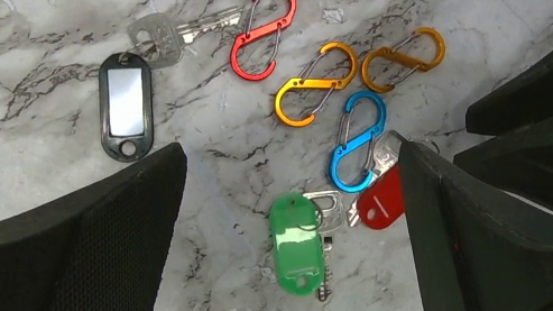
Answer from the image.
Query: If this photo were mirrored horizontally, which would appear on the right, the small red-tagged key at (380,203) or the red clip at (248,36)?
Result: the red clip
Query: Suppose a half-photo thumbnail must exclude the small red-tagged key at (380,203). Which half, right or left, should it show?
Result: left
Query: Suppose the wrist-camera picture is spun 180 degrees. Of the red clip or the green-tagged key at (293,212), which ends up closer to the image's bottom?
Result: the red clip
